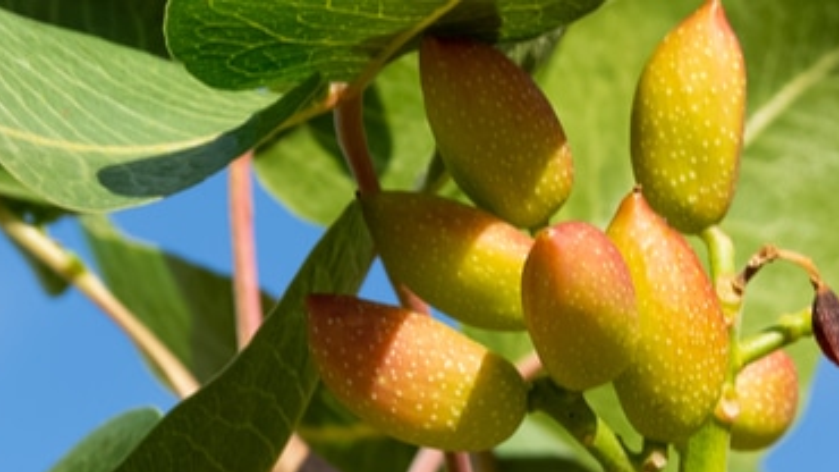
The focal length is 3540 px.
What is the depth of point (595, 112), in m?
0.412
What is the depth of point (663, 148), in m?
0.298
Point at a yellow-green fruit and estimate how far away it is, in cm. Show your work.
Location: (667, 327)
Edges: (640, 194), (683, 436)
Apparent size = √((683 - 640)² + (436 - 194)²) = 246 px
Actual size ≈ 2.0 cm
Depth = focal length · actual size / apparent size = 3540 · 2.0 / 246 = 28.8 cm
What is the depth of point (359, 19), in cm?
29.8
